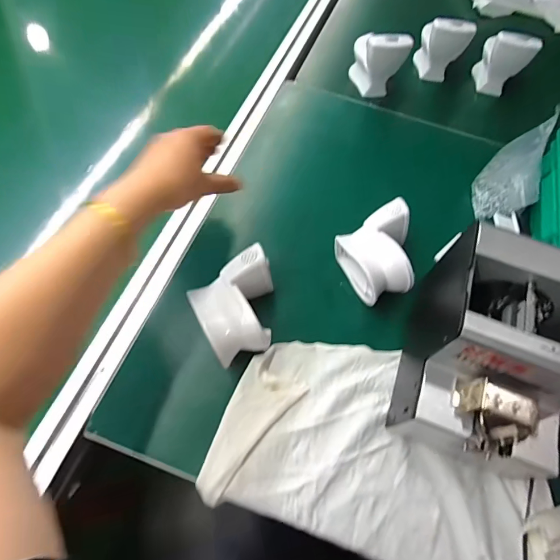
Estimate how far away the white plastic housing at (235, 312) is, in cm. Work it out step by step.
Edges: (225, 265), (267, 349)
Actual size ≈ 10.3 cm
Size in pixels = √((267 - 225)² + (349 - 265)²) = 94 px
Focal length ≈ 380 px
Distance from the camera = focal length · actual size / size in pixels = 380 · 10.3 / 94 = 41.6 cm
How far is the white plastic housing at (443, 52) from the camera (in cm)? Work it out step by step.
Edges: (462, 20), (420, 79)
Actual size ≈ 12.7 cm
Size in pixels = √((462 - 420)² + (79 - 20)²) = 72 px
Distance from the camera = focal length · actual size / size in pixels = 380 · 12.7 / 72 = 67.0 cm
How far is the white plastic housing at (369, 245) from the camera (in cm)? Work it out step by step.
Edges: (334, 255), (409, 211)
Actual size ≈ 10.7 cm
Size in pixels = √((409 - 334)² + (255 - 211)²) = 87 px
Distance from the camera = focal length · actual size / size in pixels = 380 · 10.7 / 87 = 46.7 cm
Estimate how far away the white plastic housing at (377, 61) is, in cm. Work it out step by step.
Edges: (353, 46), (413, 46)
Actual size ≈ 9.9 cm
Size in pixels = 413 - 353 = 60 px
Distance from the camera = focal length · actual size / size in pixels = 380 · 9.9 / 60 = 62.7 cm
